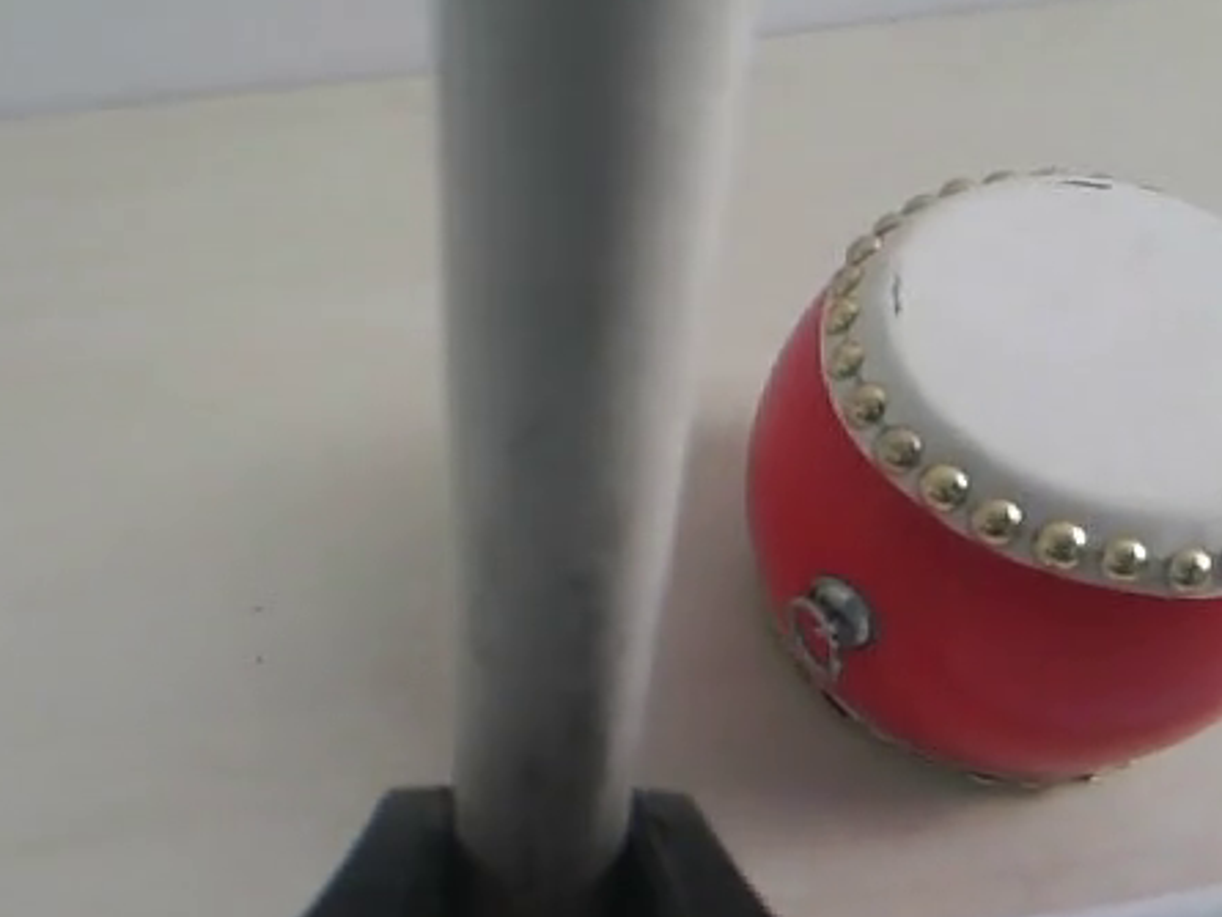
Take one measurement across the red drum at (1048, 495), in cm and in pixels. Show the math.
Real size ≈ 15.2 cm
Edges: (930, 757), (1182, 202)
Apparent size = √((1182 - 930)² + (757 - 202)²) = 610 px
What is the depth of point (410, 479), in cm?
41.5
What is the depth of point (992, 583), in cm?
29.1
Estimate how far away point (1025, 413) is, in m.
0.29
